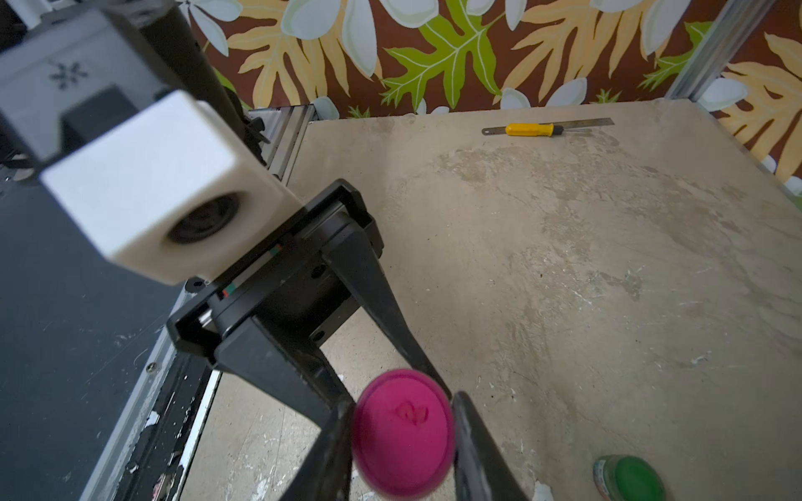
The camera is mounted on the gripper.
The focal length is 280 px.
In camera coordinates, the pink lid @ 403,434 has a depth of 8.5 centimetres.
